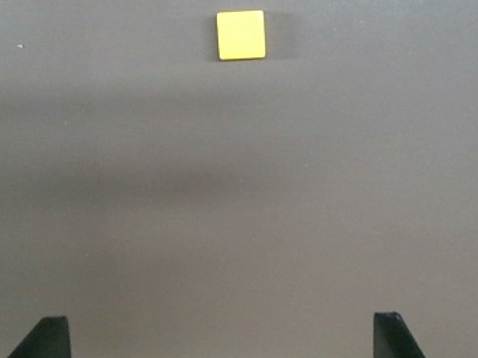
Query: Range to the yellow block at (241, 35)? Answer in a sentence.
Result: The camera is 56.4 cm from the yellow block at (241, 35).
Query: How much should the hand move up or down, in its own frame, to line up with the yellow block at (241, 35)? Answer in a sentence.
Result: Jog 12.2 cm up.
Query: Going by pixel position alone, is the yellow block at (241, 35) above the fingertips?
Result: Yes.
